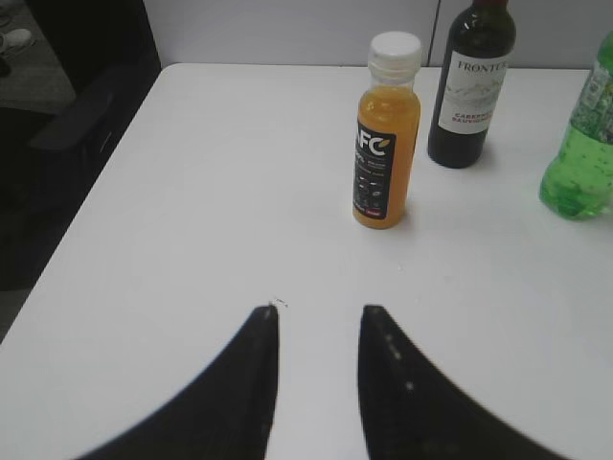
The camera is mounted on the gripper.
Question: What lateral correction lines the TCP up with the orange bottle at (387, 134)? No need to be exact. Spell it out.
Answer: fifty-nine millimetres right

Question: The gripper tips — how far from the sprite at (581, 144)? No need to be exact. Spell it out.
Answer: three hundred ninety millimetres

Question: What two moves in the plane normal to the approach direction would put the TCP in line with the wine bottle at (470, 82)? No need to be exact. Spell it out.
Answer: one hundred fifty millimetres right, then thirty-four millimetres up

